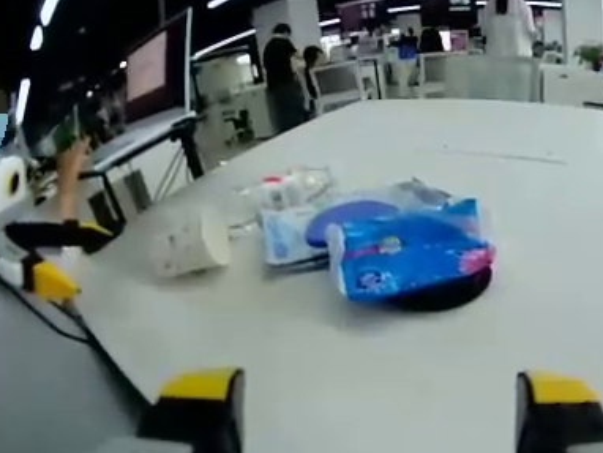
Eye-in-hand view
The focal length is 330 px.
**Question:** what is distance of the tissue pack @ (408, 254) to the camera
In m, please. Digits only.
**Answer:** 0.261

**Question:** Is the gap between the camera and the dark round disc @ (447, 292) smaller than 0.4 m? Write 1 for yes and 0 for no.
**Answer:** 1

